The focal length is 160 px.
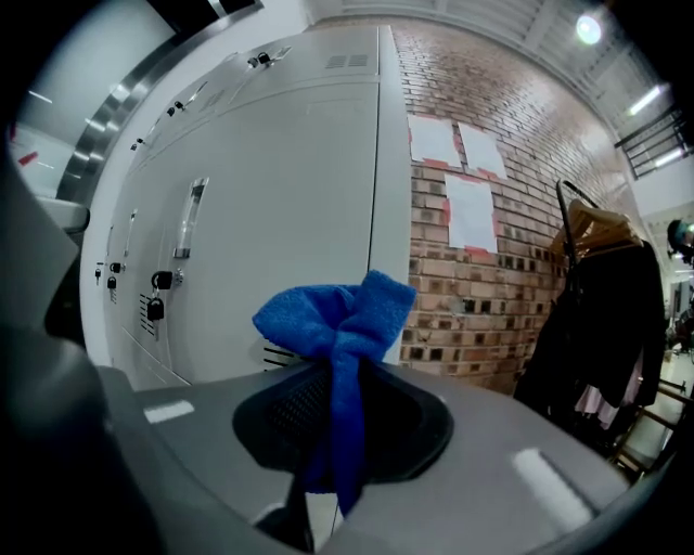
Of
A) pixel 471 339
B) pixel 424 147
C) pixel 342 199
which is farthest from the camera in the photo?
pixel 424 147

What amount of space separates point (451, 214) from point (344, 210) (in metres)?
0.586

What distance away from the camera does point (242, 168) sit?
144 mm

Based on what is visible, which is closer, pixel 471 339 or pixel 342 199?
pixel 342 199

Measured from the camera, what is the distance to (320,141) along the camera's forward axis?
0.134 meters

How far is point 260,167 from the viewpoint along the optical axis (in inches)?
5.51

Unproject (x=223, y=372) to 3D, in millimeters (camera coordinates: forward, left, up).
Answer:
(132, 129, -99)

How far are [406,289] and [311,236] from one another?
0.267 ft

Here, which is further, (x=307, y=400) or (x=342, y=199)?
(x=342, y=199)

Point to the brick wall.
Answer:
(477, 293)

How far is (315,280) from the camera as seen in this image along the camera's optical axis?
4.87 inches

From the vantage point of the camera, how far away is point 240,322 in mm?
131

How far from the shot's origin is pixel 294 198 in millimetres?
131

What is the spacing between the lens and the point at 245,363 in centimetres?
12.8

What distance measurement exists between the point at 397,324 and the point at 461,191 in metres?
0.704

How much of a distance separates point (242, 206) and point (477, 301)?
69.5 centimetres

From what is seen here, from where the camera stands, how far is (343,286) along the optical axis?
116mm

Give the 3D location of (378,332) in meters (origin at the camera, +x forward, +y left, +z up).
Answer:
(0.091, -0.018, -0.032)
